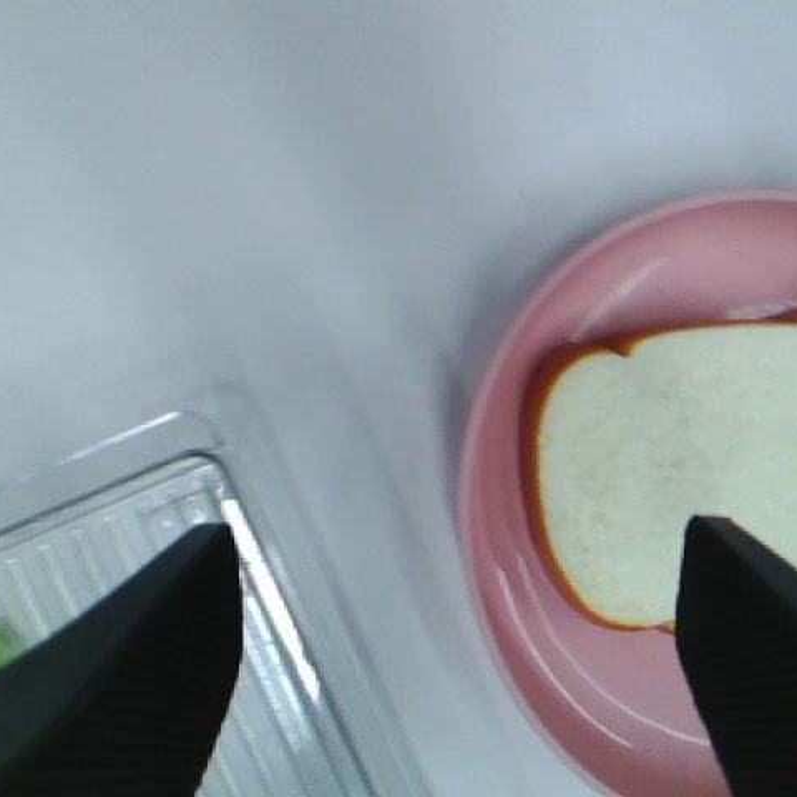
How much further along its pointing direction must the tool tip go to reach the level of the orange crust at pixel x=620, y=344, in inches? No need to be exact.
6 inches.
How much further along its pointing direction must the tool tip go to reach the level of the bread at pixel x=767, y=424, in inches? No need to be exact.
6 inches.
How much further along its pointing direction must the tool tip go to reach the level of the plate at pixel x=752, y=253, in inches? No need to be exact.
7 inches.
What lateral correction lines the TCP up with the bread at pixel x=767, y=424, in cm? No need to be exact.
10 centimeters to the right.
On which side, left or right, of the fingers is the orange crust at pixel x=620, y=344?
Right.
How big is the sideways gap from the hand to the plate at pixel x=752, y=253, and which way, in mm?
104 millimeters to the right.
